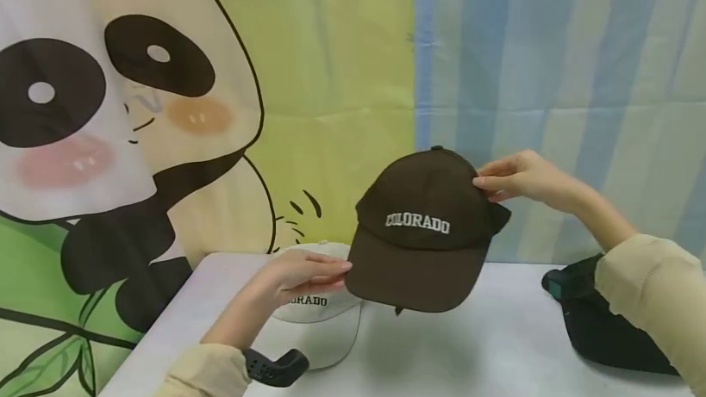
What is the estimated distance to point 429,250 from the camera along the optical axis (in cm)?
43.2

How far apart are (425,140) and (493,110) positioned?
4.37 inches

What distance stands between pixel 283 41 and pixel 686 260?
52.9cm

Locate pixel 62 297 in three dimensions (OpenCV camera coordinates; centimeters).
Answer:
(-37.8, 14.5, 57.7)

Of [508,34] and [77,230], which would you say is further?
[77,230]

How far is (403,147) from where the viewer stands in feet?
2.024

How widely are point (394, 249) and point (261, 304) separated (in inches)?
5.91

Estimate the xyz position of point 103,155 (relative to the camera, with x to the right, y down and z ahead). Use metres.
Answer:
(-0.333, -0.064, 0.583)

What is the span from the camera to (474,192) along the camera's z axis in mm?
448

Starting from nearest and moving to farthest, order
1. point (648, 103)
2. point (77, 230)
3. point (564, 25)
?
1. point (564, 25)
2. point (648, 103)
3. point (77, 230)

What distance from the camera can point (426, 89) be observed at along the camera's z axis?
56.3cm

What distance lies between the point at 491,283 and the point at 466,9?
1.510 ft

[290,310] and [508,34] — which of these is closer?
[508,34]

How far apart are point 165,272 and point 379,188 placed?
1.399ft

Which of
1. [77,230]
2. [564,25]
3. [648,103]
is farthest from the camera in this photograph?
[77,230]

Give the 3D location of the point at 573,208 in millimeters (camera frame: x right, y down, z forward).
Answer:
(218, 11, 378)

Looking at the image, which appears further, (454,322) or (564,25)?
(454,322)

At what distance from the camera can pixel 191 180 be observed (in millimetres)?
735

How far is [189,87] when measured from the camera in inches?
24.80

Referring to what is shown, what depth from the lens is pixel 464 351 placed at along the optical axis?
556mm

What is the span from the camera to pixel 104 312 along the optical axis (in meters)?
0.631

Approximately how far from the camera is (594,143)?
56.6cm

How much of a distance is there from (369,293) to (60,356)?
16.49 inches
